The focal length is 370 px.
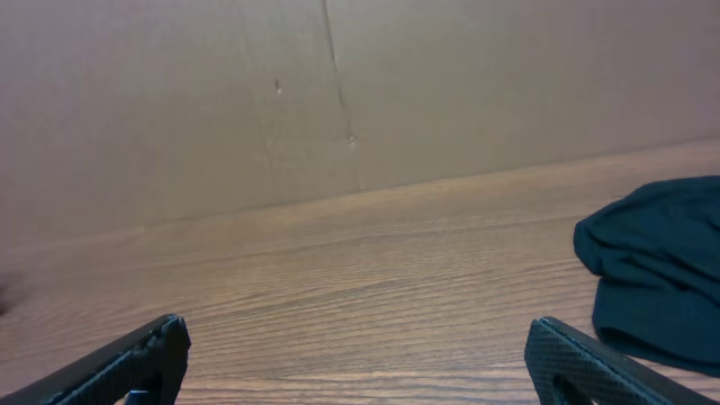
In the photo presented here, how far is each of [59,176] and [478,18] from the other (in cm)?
80.1

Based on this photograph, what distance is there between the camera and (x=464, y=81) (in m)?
0.563

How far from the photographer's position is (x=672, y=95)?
0.543 m

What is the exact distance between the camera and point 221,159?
0.651 m

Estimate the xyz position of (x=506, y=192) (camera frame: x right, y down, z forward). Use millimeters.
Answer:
(222, -12, 539)

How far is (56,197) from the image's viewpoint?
0.720 meters

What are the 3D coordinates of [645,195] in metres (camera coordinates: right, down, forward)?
(0.345, -0.007, 0.432)

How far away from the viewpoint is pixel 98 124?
645 millimetres

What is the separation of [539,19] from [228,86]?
0.484 m

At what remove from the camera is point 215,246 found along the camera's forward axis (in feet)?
1.912

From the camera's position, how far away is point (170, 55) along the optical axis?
58.4 cm

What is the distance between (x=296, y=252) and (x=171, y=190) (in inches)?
13.02

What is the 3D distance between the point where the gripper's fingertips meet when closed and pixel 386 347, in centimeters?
25.4

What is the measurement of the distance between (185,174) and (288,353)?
0.455m

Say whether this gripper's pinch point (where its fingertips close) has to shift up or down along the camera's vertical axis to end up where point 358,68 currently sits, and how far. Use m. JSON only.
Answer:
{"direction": "up", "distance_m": 0.242}

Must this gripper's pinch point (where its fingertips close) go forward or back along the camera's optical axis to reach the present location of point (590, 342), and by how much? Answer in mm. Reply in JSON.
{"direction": "back", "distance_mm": 20}

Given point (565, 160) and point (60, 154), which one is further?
point (60, 154)

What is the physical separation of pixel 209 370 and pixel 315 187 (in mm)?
369

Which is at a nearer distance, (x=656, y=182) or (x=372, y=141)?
(x=656, y=182)

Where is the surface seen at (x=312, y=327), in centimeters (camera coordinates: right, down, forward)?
(-4.5, 12.9, 37.0)

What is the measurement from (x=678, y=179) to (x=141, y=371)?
0.589 m

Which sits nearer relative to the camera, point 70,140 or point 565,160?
point 565,160

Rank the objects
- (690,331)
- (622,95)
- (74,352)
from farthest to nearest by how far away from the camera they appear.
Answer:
1. (622,95)
2. (74,352)
3. (690,331)

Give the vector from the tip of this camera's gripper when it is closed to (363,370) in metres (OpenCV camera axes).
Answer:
(0.006, 0.109, 0.215)

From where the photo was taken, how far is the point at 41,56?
604mm

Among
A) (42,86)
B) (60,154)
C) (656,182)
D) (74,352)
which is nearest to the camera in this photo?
(74,352)

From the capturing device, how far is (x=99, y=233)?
2.446 ft
